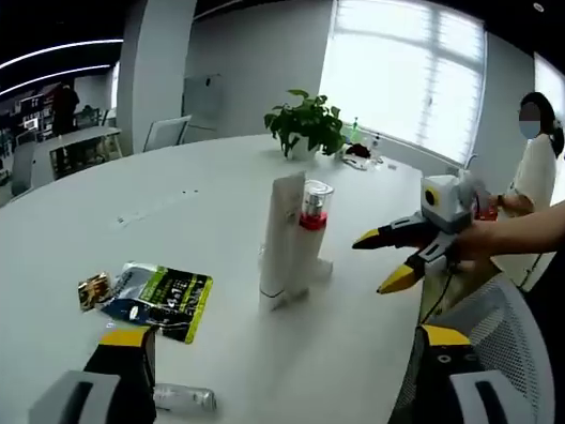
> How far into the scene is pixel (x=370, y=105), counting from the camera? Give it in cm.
213.5 centimetres.
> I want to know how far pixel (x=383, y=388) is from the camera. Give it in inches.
7.6 inches.
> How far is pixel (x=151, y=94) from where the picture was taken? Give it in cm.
216.5 centimetres.
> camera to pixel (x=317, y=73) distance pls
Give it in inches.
88.1 inches.
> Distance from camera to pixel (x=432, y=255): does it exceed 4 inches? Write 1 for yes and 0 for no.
1
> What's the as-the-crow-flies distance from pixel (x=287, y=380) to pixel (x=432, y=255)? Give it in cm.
23.1 centimetres.
